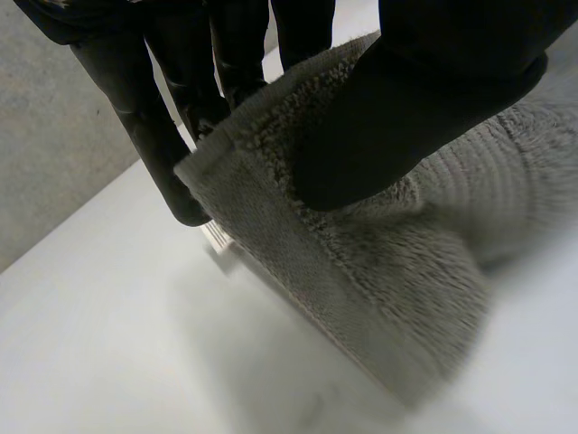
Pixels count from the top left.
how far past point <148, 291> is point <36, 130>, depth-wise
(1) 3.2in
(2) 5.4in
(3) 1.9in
2
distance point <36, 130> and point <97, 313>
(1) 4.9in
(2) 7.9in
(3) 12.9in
3
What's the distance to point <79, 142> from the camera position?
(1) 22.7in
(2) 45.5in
1
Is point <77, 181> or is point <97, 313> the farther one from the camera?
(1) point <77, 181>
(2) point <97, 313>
1
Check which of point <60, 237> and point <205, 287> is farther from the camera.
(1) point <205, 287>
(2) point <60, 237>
2
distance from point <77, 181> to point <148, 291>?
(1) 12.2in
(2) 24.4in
1
